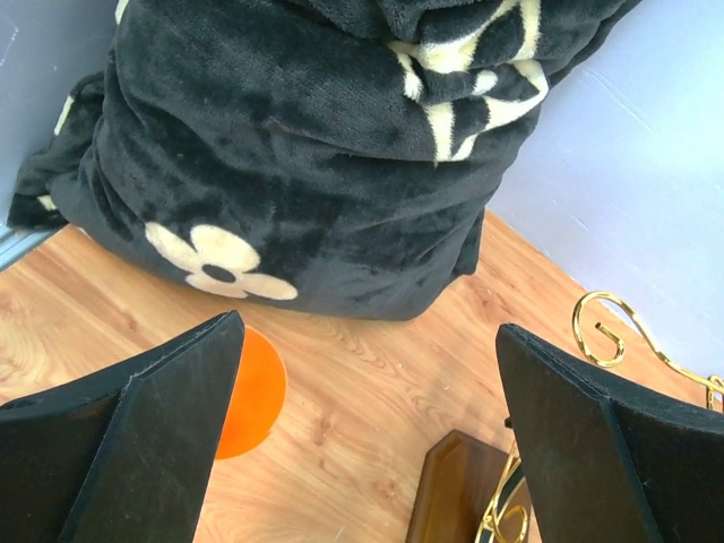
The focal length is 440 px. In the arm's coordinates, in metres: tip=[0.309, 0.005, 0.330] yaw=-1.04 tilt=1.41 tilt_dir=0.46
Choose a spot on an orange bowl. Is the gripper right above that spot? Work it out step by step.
Orange bowl: at (260, 389)
Going straight down, the gripper lands at: (262, 418)
Offset right in the picture ≈ -0.004 m
Offset up in the picture ≈ 0.017 m
Picture right, in the arm's axes = (cos(yaw), sin(yaw)) = (cos(-1.04), sin(-1.04)) = (0.506, -0.862)
Picture up, in the arm's axes = (-sin(yaw), cos(yaw)) = (0.862, 0.506)
Move = offset right × picture right + offset up × picture up = -0.004 × (0.506, -0.862) + 0.017 × (0.862, 0.506) = (0.013, 0.012) m
New position = tip + move = (0.309, 0.005) + (0.013, 0.012) = (0.322, 0.017) m
Length of the move = √(0.013² + 0.012²) = 0.018 m
Lined up (within 0.02 m)? 0.018 < 0.02, so yes
